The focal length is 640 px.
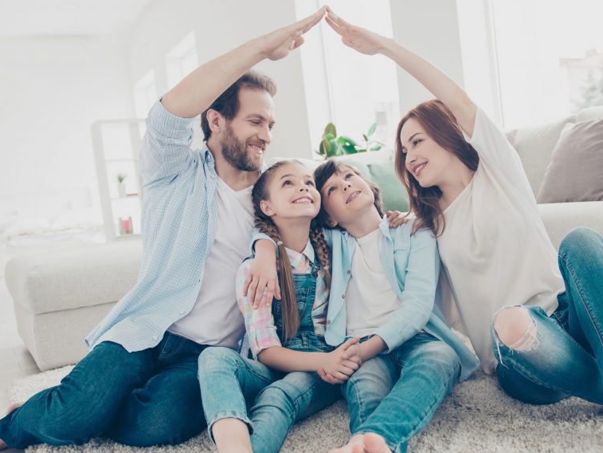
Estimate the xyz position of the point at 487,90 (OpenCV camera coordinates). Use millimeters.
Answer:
(1045, -764, 3538)

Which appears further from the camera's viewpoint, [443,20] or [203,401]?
[443,20]

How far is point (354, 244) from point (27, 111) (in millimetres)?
8751

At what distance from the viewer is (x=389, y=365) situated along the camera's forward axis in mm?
1399

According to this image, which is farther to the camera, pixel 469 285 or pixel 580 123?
pixel 580 123

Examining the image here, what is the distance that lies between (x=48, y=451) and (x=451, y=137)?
1.19 m

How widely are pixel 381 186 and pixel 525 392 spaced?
1315 millimetres

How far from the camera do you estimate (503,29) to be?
3561mm

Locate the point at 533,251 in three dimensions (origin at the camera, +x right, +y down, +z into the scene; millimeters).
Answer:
(510, 55, 1377)

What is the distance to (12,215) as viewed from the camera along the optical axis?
9.13m

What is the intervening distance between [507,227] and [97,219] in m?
8.88

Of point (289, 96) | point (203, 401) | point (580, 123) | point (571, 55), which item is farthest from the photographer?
point (289, 96)

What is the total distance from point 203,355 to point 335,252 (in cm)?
41

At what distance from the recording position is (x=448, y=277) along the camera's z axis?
5.03 ft

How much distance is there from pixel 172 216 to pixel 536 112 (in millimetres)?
2769

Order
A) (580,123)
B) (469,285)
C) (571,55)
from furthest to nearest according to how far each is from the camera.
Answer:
(571,55) → (580,123) → (469,285)

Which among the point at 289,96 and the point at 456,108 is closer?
the point at 456,108

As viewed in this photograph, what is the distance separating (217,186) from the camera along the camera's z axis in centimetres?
165

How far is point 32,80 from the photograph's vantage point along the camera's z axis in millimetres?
9223

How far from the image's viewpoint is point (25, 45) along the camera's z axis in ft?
30.1

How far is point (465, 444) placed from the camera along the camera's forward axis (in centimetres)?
121

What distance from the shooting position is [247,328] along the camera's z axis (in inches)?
57.0

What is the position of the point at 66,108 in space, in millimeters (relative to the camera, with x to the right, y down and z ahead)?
(-3409, -1719, 9406)
